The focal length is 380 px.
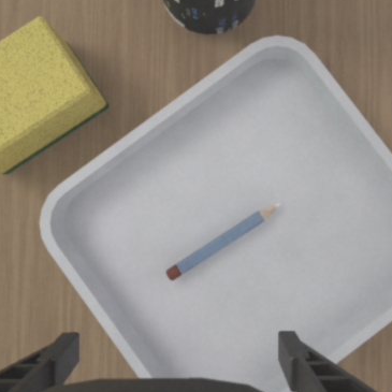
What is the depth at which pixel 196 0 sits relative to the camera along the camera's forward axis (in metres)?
0.212

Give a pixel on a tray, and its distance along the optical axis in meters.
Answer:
(277,273), 0.252 meters

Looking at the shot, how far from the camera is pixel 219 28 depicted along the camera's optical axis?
0.808 ft

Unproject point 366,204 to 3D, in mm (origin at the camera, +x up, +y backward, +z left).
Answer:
(-6, -248, -115)

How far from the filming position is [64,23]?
266 mm

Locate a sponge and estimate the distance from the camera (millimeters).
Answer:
(14, 100), 226 millimeters

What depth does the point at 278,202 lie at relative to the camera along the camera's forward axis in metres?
0.252

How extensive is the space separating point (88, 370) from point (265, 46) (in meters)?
0.241

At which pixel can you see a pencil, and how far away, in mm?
(219, 243), 247 mm

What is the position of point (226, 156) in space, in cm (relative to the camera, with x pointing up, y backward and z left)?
(2.7, -25.5, -2.1)

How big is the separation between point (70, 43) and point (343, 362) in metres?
0.286

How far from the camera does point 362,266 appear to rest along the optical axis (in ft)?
0.813

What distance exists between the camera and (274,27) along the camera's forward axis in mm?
256

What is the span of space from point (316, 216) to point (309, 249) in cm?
2.3

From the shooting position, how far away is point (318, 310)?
0.250 metres

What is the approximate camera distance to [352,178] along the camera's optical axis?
24.9 centimetres
